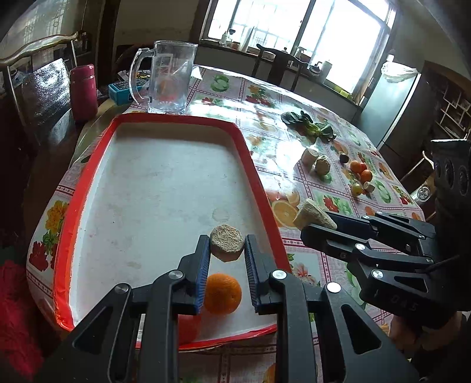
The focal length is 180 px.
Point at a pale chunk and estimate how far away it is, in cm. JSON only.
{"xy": [226, 238], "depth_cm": 11.7}
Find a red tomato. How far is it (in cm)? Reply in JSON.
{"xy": [188, 323], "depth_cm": 10.5}
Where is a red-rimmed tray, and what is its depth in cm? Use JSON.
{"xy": [161, 180], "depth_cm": 21.5}
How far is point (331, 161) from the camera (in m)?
0.388
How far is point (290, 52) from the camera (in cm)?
123.9
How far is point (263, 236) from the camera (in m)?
0.194
